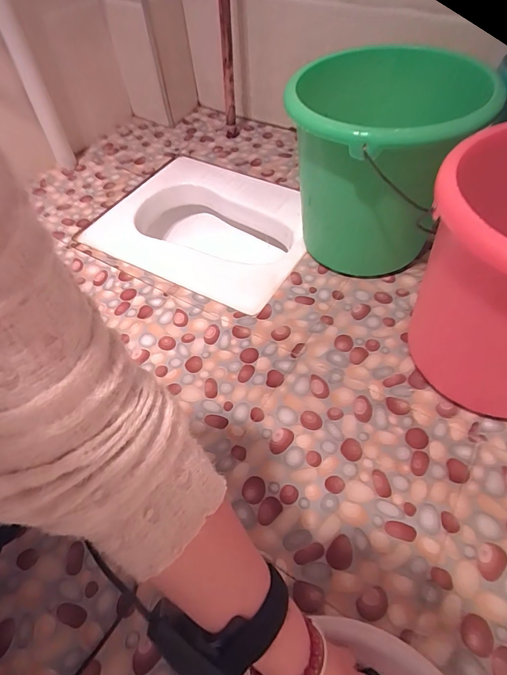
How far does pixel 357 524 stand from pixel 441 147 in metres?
0.507

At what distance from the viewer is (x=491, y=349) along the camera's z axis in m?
0.486

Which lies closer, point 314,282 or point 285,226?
point 314,282

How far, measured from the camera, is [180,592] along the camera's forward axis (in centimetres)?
24.1

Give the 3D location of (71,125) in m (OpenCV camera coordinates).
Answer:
(-0.568, -0.661, 1.189)

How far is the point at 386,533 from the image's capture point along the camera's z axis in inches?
19.08

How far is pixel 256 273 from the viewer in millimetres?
809

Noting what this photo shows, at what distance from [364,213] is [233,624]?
596 mm

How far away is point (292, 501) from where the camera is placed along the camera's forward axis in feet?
1.693

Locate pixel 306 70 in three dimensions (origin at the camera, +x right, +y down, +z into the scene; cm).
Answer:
(8.8, -44.3, 63.6)

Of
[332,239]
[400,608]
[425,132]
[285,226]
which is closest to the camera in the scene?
[400,608]

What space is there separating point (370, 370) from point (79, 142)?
1.164 metres

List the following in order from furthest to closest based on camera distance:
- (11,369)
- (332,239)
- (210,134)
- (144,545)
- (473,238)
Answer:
1. (210,134)
2. (332,239)
3. (473,238)
4. (144,545)
5. (11,369)

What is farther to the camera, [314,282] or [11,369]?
[314,282]

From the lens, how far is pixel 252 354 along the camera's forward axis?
67.8cm

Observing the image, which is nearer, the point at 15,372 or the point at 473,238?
the point at 15,372

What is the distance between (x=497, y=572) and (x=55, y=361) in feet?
1.813

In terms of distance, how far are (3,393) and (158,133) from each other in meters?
1.250

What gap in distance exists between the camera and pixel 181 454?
0.225 meters

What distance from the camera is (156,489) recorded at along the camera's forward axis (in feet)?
0.695

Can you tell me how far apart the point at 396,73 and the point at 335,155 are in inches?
9.28

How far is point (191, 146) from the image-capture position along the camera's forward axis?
112.6 cm

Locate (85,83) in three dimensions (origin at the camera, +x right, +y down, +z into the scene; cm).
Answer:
(-51.4, -77.4, 116.6)
